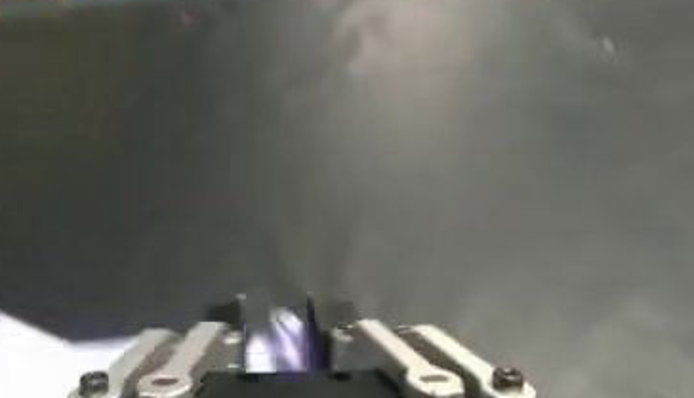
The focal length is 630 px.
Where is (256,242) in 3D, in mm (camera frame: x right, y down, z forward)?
(-43, 20, 290)

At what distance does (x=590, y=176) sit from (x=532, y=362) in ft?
0.365

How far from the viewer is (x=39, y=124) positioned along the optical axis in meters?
0.370

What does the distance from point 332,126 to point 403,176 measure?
5.7cm

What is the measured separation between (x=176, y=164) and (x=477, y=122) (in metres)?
0.165

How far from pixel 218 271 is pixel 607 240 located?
167mm

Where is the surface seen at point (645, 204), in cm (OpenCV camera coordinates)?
(13.0, 0.2, 30.0)

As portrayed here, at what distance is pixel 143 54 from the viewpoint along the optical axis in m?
0.428

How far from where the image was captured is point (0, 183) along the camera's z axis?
12.94 inches

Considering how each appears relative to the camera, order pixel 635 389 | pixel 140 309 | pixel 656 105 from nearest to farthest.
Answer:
pixel 635 389, pixel 140 309, pixel 656 105

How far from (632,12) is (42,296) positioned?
1.289 ft

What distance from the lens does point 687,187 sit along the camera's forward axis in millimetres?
308

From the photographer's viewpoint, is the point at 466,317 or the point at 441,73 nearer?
the point at 466,317

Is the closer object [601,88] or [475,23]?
[601,88]

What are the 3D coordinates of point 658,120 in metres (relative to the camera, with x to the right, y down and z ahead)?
(0.157, -0.041, 0.346)

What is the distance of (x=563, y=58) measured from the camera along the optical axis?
39.3 cm

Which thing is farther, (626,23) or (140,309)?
(626,23)

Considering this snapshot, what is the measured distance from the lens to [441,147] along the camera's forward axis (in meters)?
0.336

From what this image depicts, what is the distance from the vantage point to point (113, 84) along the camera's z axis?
0.400 m

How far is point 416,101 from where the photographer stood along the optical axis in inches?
14.49

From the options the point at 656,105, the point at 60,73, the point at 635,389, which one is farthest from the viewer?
the point at 60,73

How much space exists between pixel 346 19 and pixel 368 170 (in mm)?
165

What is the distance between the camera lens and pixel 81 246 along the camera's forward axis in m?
0.292
